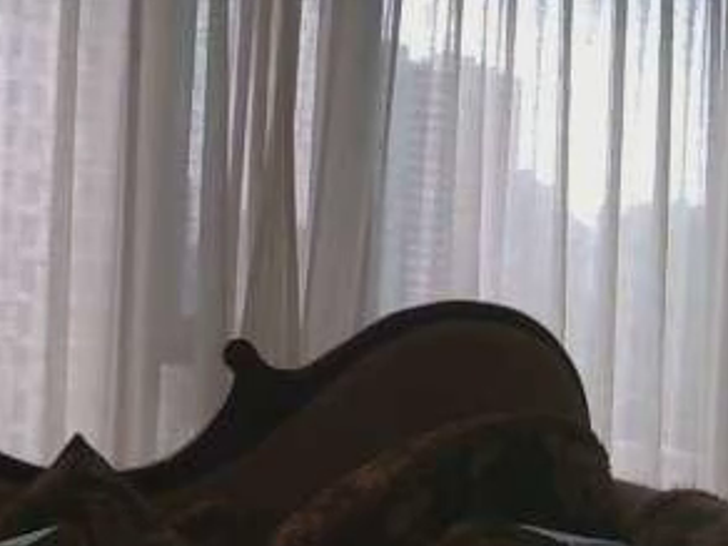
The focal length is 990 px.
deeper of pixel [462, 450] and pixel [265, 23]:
pixel [265, 23]
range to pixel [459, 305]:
2.1 meters
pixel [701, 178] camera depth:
3.1 meters
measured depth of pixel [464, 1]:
2.8 meters
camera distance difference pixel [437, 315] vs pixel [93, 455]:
0.5 meters
